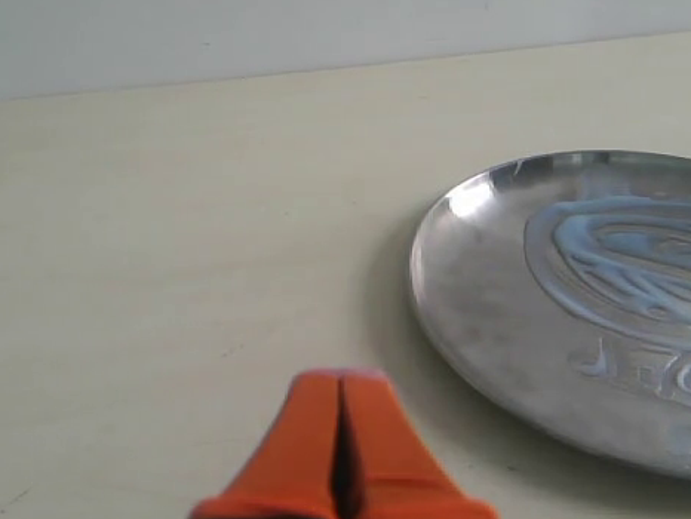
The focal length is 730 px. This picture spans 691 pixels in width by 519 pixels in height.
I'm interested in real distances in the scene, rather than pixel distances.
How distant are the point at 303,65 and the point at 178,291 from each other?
314mm

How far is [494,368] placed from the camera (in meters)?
0.345

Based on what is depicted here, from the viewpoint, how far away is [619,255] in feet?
1.343

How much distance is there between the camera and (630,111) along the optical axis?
0.559 m

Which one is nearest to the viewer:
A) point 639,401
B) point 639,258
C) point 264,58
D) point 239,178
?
point 639,401

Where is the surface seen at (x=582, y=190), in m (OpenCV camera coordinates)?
(0.148, -0.043, 0.459)

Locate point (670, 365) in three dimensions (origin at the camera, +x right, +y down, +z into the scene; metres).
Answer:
(0.150, 0.049, 0.343)

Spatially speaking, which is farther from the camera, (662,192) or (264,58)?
(264,58)

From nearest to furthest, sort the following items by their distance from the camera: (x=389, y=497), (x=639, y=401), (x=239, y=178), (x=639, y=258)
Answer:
(x=389, y=497) → (x=639, y=401) → (x=639, y=258) → (x=239, y=178)

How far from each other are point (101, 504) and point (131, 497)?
1.2cm

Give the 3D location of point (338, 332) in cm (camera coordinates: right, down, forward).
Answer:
(-0.3, 3.8, 37.9)

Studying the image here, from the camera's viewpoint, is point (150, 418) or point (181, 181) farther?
point (181, 181)

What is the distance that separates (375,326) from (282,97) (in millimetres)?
298

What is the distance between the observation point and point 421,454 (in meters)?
0.093

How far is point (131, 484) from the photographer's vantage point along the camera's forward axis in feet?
1.022

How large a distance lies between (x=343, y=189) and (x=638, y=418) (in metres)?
0.244

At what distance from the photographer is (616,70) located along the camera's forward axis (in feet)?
2.042

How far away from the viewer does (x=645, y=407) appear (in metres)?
0.323

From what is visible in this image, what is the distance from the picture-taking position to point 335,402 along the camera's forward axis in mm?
105

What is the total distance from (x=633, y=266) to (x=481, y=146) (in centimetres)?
16.6

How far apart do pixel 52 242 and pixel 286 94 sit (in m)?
0.246

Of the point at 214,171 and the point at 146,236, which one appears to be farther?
the point at 214,171

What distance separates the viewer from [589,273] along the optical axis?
15.68 inches
